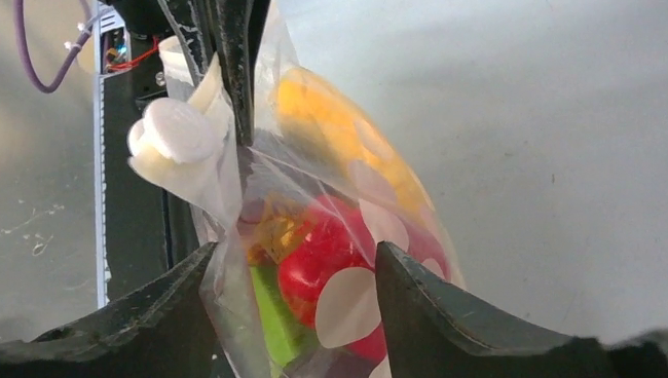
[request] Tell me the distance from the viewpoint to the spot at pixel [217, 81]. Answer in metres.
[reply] From the viewpoint of this photo, the spot at pixel [217, 81] is 0.128 metres away.
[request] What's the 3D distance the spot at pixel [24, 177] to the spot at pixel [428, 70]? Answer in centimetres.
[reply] Measured in 3D, the distance from the spot at pixel [24, 177] to the spot at pixel [428, 70] is 41.0 centimetres.
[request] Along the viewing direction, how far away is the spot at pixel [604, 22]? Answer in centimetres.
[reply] In this image, the depth of the spot at pixel [604, 22] is roughly 40.6 centimetres.
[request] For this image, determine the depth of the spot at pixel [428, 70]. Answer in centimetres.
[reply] From the viewpoint of this photo, the spot at pixel [428, 70] is 41.1 centimetres away.
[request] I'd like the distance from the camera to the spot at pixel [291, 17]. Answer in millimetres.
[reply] The spot at pixel [291, 17] is at a depth of 461 millimetres.
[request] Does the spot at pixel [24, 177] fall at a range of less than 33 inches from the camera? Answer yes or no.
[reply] yes
